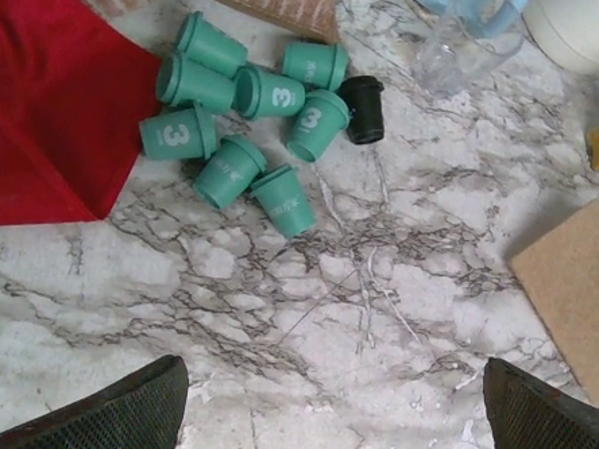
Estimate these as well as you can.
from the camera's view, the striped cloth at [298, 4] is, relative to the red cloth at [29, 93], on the right.
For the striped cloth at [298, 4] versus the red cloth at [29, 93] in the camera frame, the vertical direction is up.
